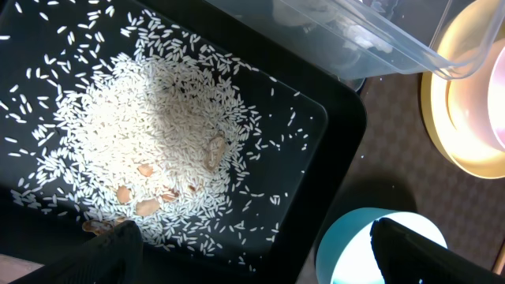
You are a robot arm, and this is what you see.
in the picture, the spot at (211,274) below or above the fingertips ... below
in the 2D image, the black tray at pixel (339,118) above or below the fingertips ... above
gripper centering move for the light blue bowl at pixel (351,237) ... right: 8.2 cm; down: 9.4 cm
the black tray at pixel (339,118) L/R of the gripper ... right
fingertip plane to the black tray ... 13.8 cm
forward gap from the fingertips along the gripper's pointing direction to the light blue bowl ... 8.7 cm
